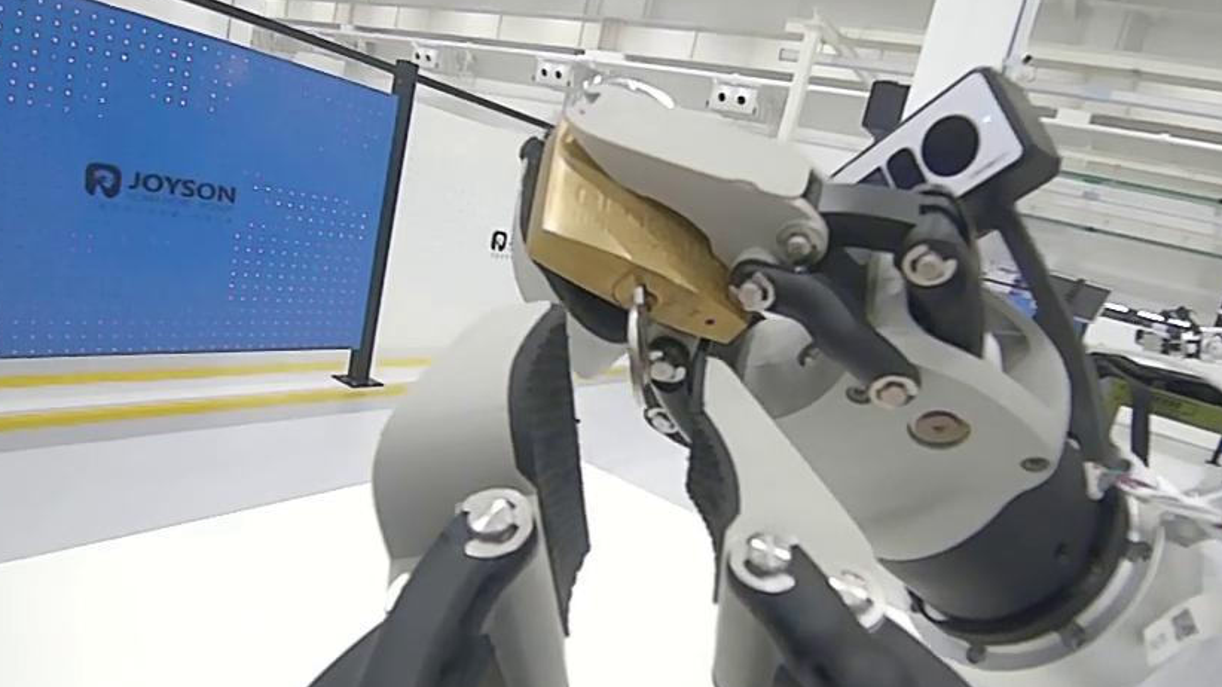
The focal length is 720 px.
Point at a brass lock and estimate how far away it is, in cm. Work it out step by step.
Position in the image: (593, 232)
Endpoints: (538, 183), (732, 338)
Apparent size = √((732 - 538)² + (338 - 183)²) = 248 px
True size ≈ 4.7 cm
Distance = focal length · true size / apparent size = 720 · 4.7 / 248 = 13.6 cm
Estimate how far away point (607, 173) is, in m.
0.13
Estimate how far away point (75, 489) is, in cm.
147.4
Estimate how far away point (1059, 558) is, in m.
0.17
